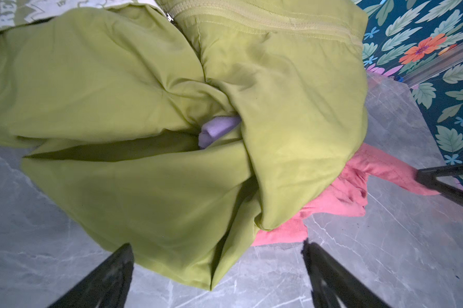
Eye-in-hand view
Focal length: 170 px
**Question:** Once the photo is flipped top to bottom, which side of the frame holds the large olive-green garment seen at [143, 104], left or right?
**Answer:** left

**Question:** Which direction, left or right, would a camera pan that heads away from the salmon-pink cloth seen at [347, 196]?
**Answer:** left

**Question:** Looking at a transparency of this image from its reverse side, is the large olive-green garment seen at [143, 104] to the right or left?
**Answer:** right

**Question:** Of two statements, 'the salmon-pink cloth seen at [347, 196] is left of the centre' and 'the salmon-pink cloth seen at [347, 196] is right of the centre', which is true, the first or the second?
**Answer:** the second

